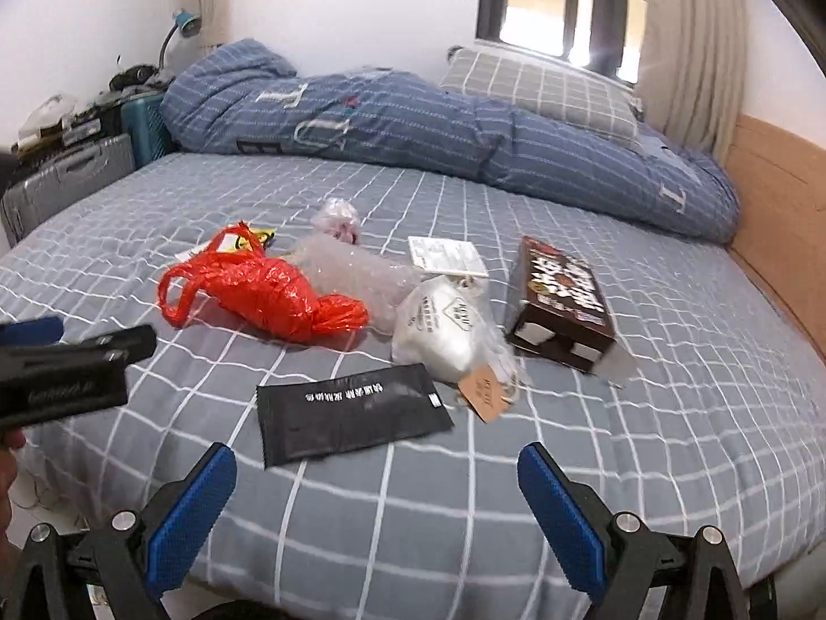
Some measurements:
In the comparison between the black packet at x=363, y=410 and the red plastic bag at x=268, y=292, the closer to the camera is the black packet.
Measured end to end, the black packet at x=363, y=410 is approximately 11.6 centimeters.
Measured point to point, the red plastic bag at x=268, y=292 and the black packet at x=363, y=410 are 11.8 centimeters apart.
